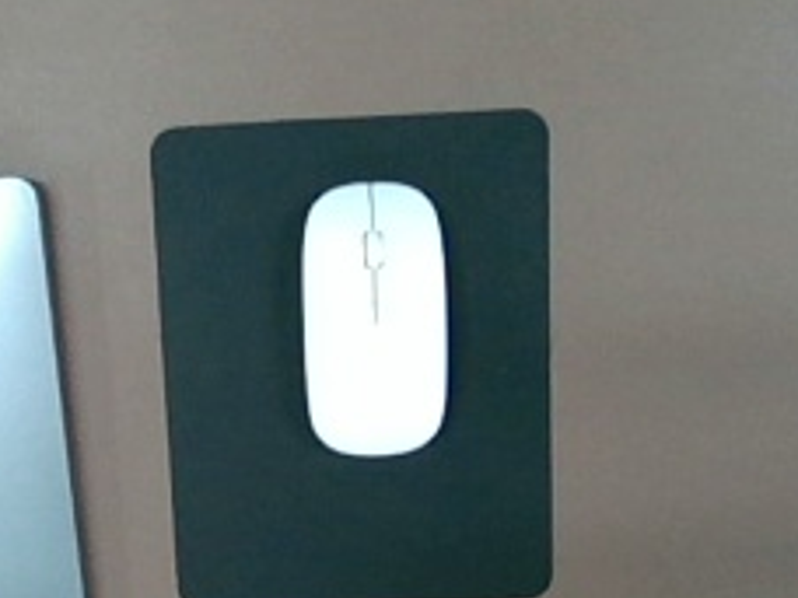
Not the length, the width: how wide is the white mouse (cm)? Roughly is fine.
6 centimeters
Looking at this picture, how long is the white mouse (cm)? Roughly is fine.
11 centimeters
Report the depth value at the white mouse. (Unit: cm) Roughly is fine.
56 centimeters
